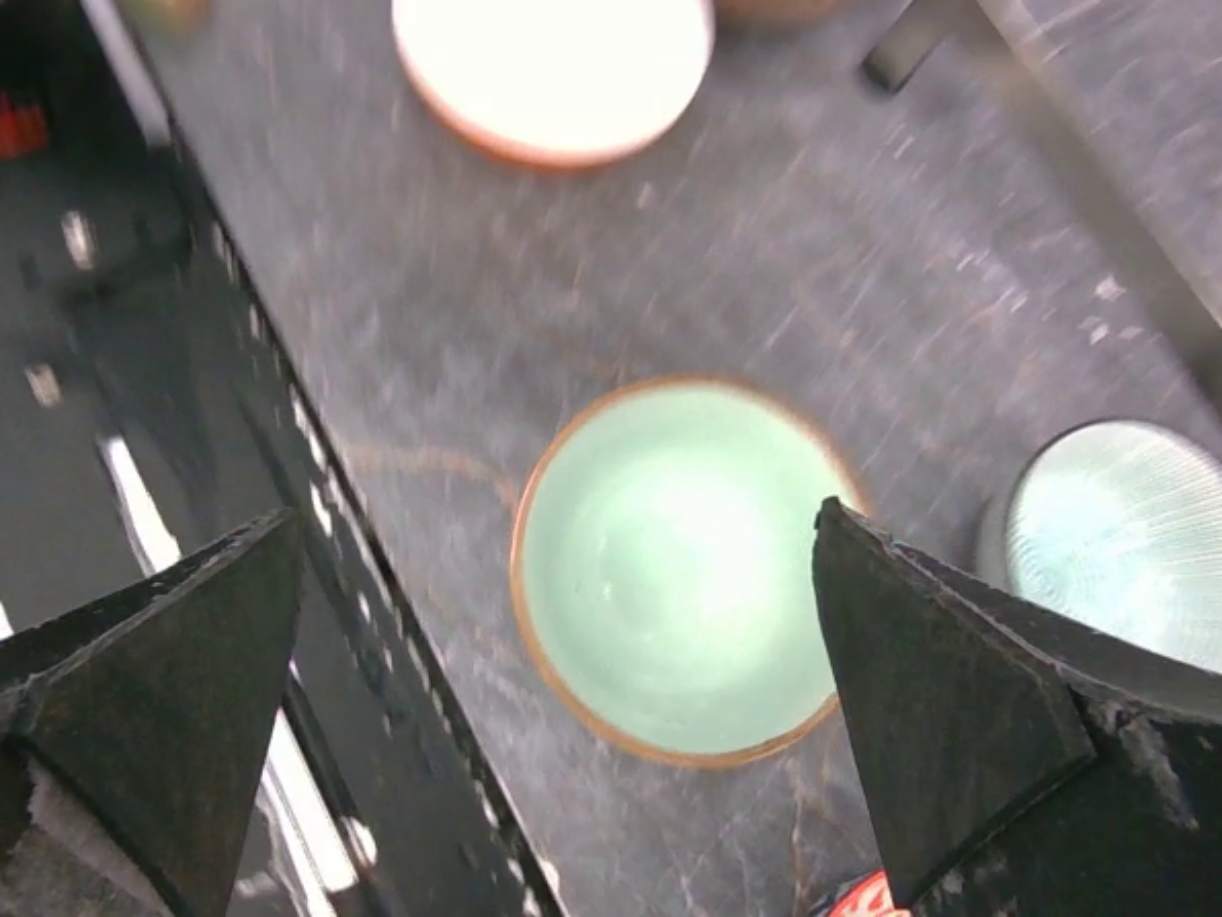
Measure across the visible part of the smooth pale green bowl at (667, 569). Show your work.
Physical size ≈ 12.0 cm
Edges: (659, 759), (702, 378)
Size in the image = sqrt((702 - 659)^2 + (759 - 378)^2) = 383 px
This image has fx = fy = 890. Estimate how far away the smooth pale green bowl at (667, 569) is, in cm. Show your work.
Distance = focal length * physical size / size in the image = 890 * 12.0 / 383 = 27.9 cm
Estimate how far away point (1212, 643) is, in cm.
32.3
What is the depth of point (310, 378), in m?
0.330
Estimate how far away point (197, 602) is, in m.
0.104
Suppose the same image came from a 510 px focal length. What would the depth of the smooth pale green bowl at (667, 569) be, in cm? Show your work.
Distance = focal length * physical size / size in the image = 510 * 12.0 / 383 = 16.0 cm
